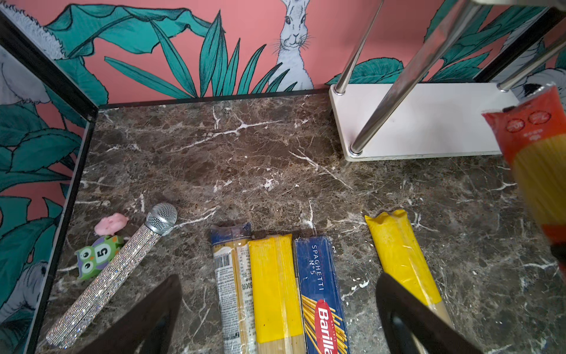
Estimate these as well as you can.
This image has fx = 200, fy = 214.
What are the components, in centimeters, of the vector that starts at the fingertips and ends at the glittery microphone? Use camera axes x right, y down, z forward.
Answer:
(-31.3, 17.3, 19.7)
What is the 3D position of the owl toy relative to the camera, given as x, y, z in centimeters with axes x right, y down, z forward?
Answer:
(-32.1, 14.1, 35.0)
